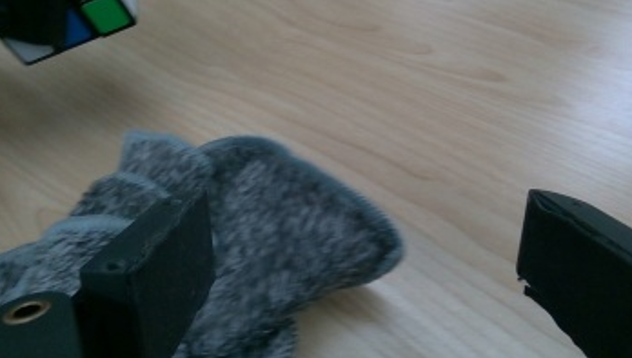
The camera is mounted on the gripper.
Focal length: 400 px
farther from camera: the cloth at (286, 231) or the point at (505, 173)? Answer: Seen from the camera, of the cloth at (286, 231) and the point at (505, 173) the further one is the point at (505, 173).
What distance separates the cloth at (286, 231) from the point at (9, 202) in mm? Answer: In the real scene, the cloth at (286, 231) and the point at (9, 202) are separated by 155 millimeters, point to point.
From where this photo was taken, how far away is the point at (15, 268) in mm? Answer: The estimated depth of the point at (15, 268) from the camera is 136 millimeters.
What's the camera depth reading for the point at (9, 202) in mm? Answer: The camera is separated from the point at (9, 202) by 208 millimeters.
